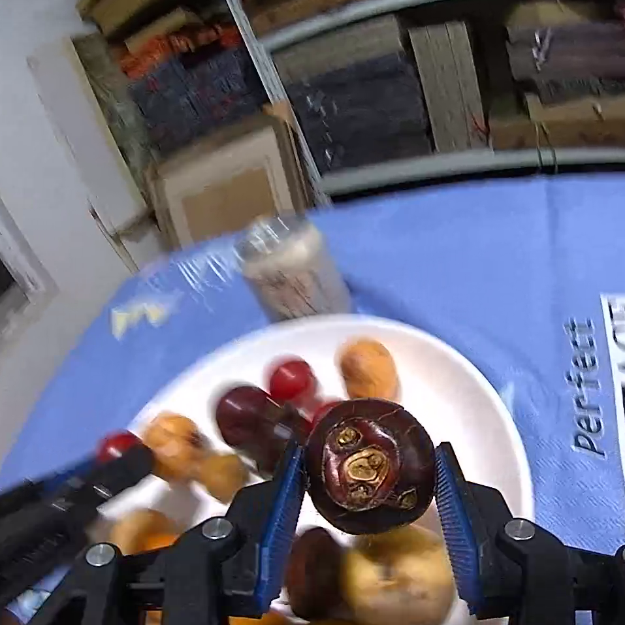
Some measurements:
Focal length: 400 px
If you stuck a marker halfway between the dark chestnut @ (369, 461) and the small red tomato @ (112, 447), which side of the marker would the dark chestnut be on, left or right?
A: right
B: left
A

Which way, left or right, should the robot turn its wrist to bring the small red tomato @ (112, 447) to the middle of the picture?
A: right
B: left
B

